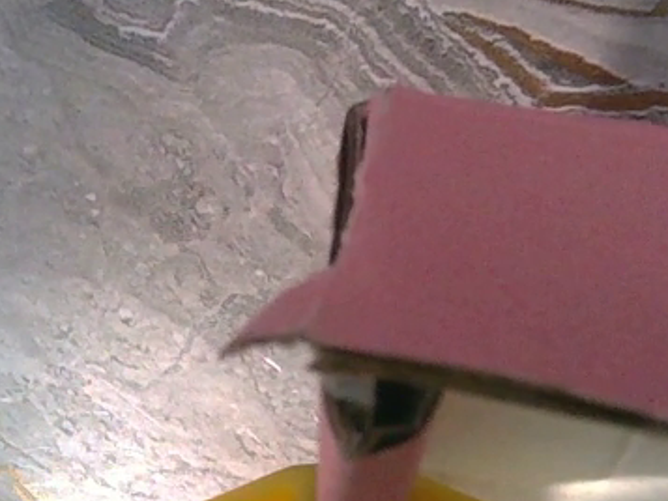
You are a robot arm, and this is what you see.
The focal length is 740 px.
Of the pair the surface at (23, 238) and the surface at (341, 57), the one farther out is the surface at (23, 238).
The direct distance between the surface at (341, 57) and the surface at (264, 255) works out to 3.0cm.
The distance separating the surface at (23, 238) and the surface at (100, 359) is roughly 2.3cm.
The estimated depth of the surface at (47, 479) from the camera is 13.4cm.
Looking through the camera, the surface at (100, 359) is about 11.8cm away.
